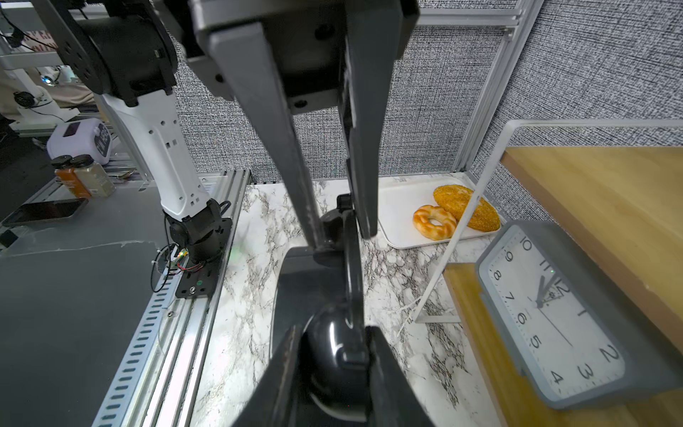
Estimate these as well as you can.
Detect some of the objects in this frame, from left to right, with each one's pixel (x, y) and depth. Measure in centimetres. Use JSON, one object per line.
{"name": "clear spice bottle", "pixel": [64, 170], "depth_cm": 63.5}
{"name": "clear spice bottle", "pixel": [91, 174], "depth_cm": 64.9}
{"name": "white digital device", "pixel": [91, 136], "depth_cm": 77.5}
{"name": "white tray", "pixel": [398, 202], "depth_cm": 69.2}
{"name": "round bread", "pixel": [421, 217], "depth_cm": 60.7}
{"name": "round bread", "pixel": [454, 199], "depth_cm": 62.2}
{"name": "wooden shelf", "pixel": [516, 403], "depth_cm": 23.1}
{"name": "gray square clock", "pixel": [578, 340], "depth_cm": 20.2}

